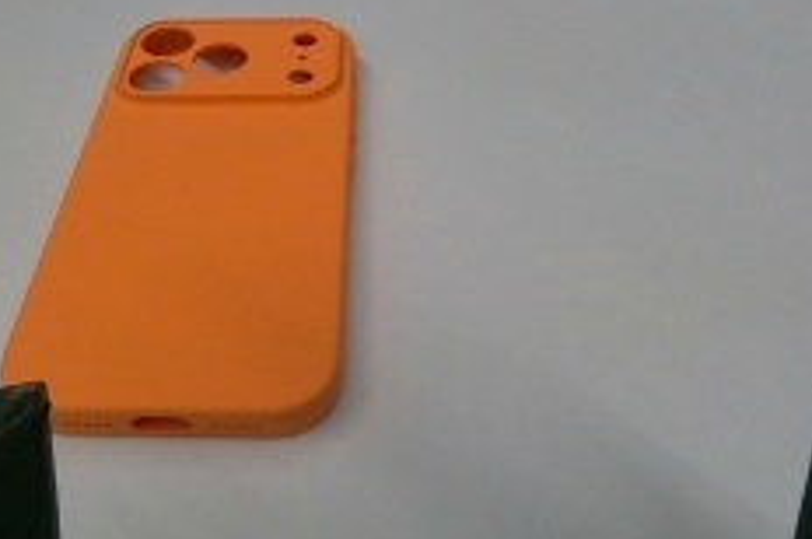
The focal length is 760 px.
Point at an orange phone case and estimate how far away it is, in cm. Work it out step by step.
Location: (194, 229)
Edge pixels: (58, 218), (348, 234)
Apparent span = sqrt((348 - 58)**2 + (234 - 218)**2) = 290 px
Actual span ~ 7.4 cm
Depth = focal length * actual span / apparent span = 760 * 7.4 / 290 = 19.4 cm
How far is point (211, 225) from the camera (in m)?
0.190
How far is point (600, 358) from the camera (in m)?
0.176
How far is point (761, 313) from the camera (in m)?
0.184
